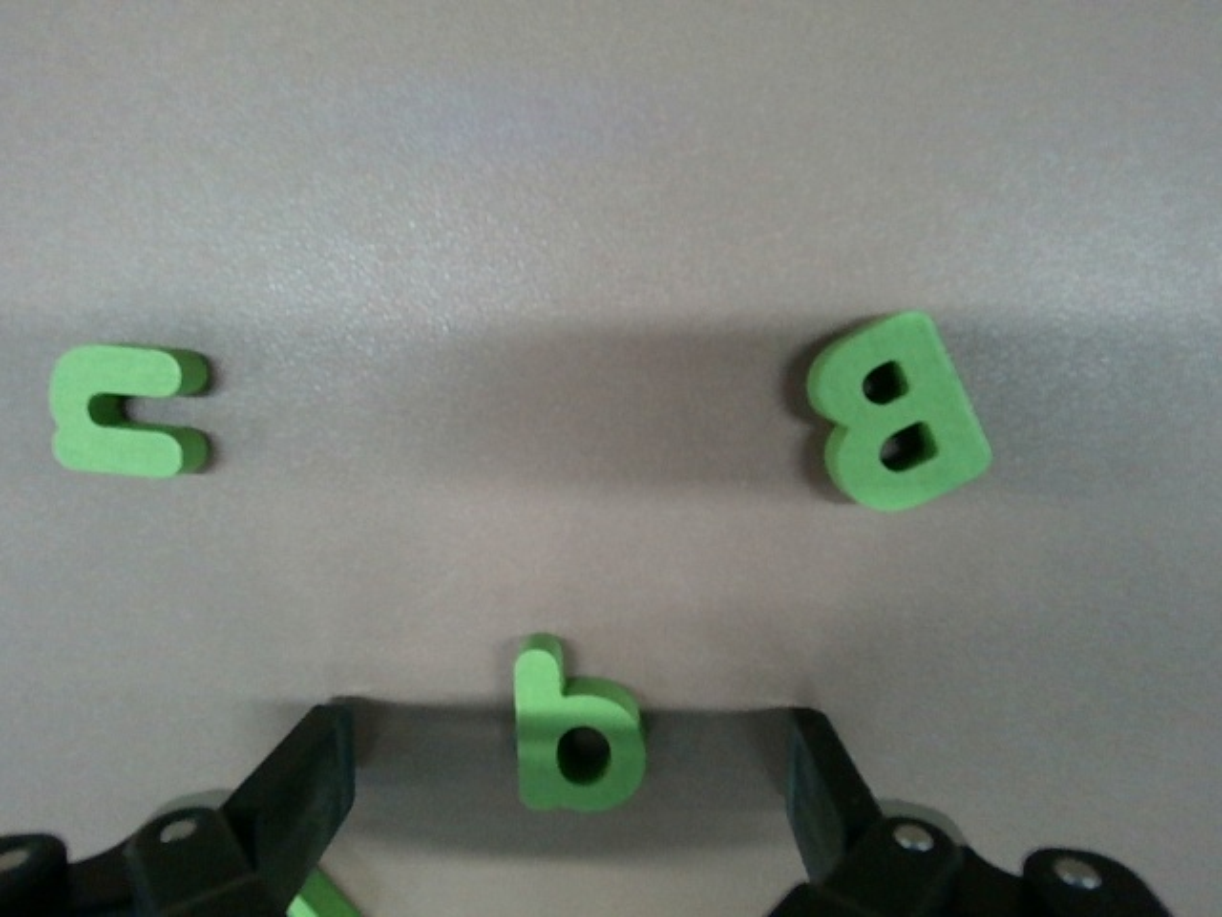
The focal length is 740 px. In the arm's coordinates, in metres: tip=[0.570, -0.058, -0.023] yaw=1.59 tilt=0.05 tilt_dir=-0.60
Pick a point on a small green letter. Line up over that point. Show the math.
Small green letter: pixel (566, 715)
Spot straight below the gripper: (570, 746)
Gap right in the image ≈ 0.002 m
Gap up in the image ≈ 0.019 m
Image right, in the arm's axes = (cos(yaw), sin(yaw)) = (cos(1.59), sin(1.59)) = (-0.019, 1.000)
Image up, in the arm's axes = (-sin(yaw), cos(yaw)) = (-1.000, -0.019)
Move = gap right × image right + gap up × image up = 0.002 × (-0.019, 1.000) + 0.019 × (-1.000, -0.019) = (-0.019, 0.002) m
New position = tip + move = (0.570, -0.058) + (-0.019, 0.002) = (0.551, -0.056) m
Distance to move = √((-0.019)² + 0.002²) = 0.019 m
Lined up before the move (within 0.02 m)? 0.019 < 0.02, so yes
